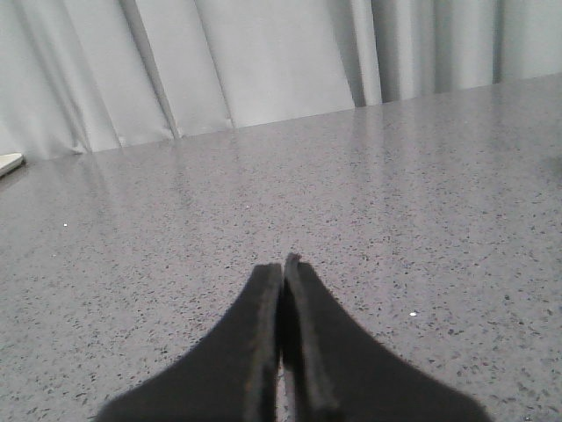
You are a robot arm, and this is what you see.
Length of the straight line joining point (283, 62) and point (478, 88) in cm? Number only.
30

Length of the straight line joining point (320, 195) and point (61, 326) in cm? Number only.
22

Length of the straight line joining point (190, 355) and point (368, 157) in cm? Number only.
41

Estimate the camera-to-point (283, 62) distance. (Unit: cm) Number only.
65

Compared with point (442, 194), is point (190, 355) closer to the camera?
Yep.

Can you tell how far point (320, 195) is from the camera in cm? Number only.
39

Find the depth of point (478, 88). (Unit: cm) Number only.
66

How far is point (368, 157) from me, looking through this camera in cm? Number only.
46

